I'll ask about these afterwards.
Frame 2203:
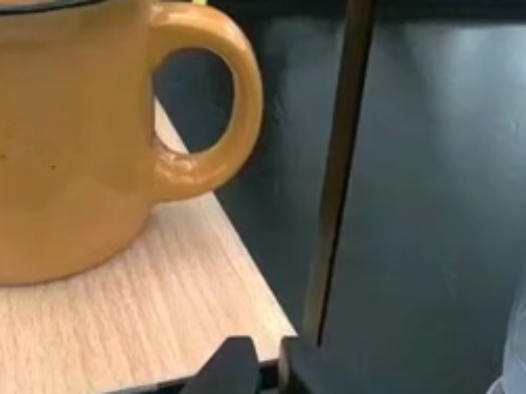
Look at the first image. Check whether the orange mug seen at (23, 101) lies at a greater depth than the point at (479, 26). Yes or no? No.
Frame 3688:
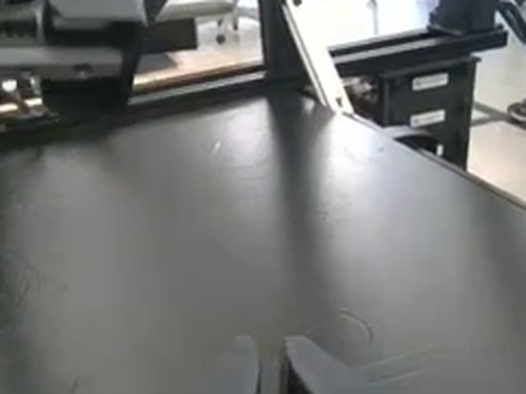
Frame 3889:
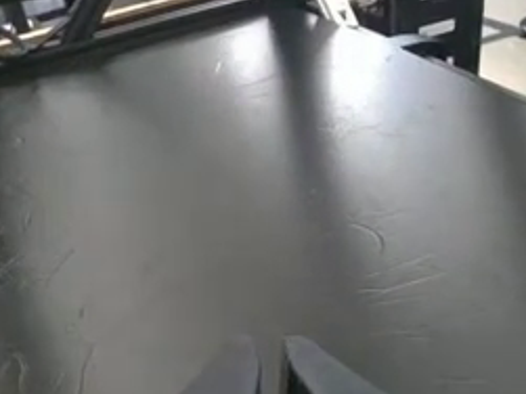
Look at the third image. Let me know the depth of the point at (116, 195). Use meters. Around 0.397 m.
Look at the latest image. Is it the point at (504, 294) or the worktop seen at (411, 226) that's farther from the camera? The worktop seen at (411, 226).
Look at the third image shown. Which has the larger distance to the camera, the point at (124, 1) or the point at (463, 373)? The point at (124, 1).
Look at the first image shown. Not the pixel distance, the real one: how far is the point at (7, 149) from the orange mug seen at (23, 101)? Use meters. Around 0.016 m.
